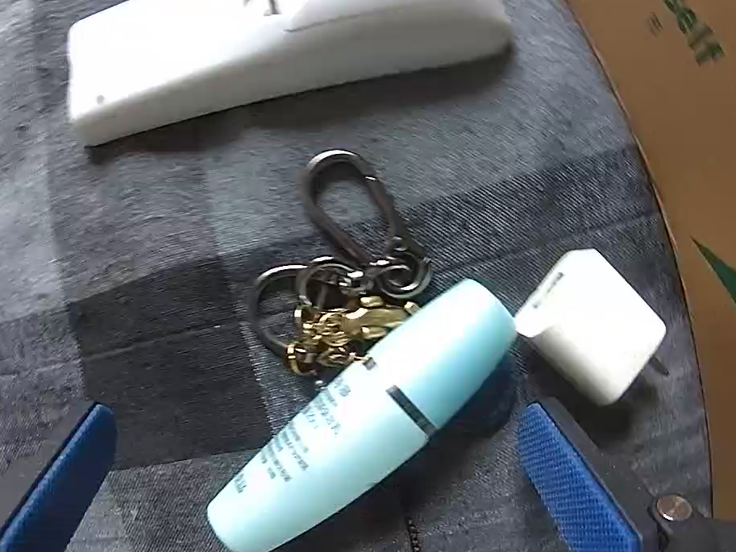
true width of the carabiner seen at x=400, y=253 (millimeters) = 19
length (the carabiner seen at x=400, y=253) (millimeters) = 46
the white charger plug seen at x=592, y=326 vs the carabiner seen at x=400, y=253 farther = carabiner
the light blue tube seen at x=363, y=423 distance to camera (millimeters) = 104
